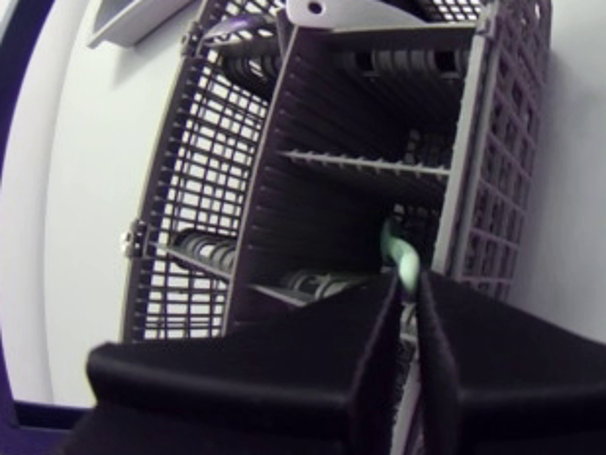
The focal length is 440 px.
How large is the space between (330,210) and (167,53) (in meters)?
0.347

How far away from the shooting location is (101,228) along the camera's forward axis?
0.473 m

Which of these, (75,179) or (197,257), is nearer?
(197,257)

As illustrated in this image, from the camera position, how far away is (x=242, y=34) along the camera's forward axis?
0.612ft

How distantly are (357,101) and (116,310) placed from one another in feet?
1.174

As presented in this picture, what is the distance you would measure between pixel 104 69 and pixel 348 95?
0.495 m

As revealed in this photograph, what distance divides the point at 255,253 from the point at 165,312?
0.077 metres

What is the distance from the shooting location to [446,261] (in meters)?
0.112

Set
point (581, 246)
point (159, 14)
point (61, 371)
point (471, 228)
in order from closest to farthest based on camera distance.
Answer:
point (471, 228) → point (581, 246) → point (159, 14) → point (61, 371)

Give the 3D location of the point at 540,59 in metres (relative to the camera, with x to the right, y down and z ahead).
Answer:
(0.105, -0.075, 0.169)

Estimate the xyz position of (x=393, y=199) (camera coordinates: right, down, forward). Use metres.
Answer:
(0.041, -0.013, 0.202)

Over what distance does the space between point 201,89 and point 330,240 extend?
97mm

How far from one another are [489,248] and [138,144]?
0.399 metres

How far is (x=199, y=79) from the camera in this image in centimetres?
20.8

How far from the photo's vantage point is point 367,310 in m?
0.076

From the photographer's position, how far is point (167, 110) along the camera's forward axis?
0.202 meters

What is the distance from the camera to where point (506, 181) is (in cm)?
14.6

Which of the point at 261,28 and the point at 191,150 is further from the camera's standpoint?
the point at 191,150

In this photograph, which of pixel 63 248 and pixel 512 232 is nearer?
pixel 512 232

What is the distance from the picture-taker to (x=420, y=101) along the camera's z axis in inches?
7.26

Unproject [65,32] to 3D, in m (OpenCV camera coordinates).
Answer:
(-0.464, -0.331, 0.688)

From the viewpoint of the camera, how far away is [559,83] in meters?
0.200

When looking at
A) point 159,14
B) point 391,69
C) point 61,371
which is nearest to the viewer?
point 391,69
